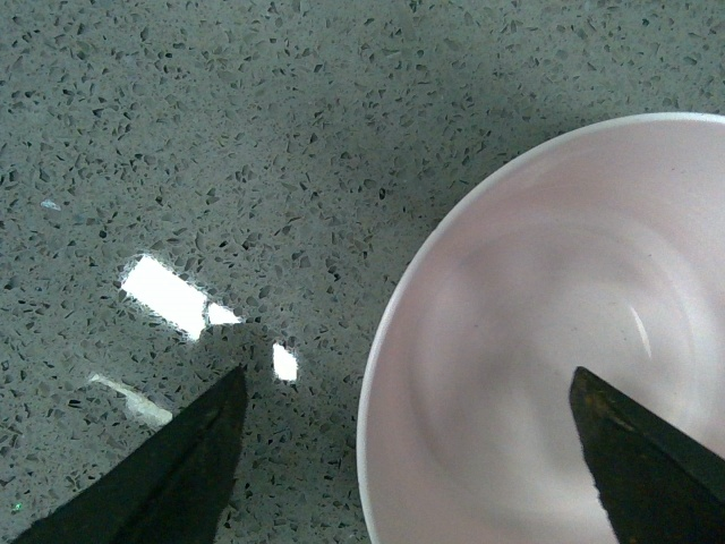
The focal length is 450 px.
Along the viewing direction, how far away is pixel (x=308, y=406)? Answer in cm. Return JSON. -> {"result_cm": 12}
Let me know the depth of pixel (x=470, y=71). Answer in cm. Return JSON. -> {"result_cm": 12}
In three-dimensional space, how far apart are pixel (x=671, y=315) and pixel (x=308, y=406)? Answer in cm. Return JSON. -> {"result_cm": 10}
